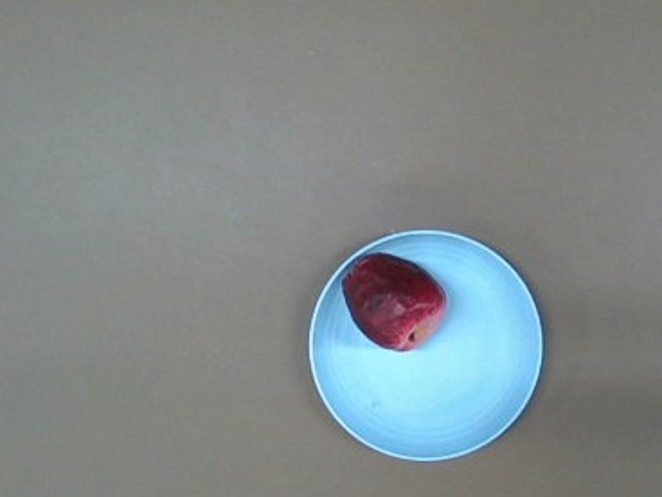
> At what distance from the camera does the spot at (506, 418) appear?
Looking through the camera, the spot at (506, 418) is about 578 millimeters away.
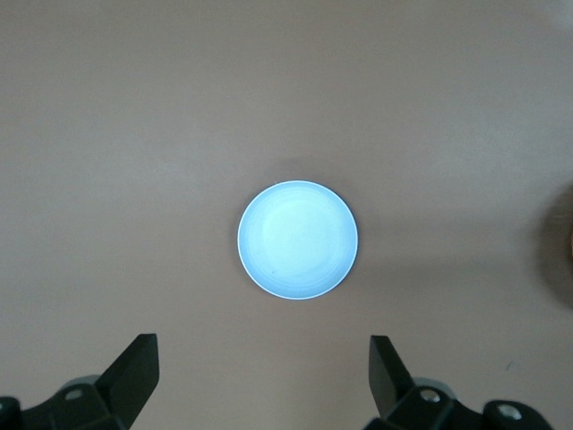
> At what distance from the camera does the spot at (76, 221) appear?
Looking through the camera, the spot at (76, 221) is about 628 millimeters away.
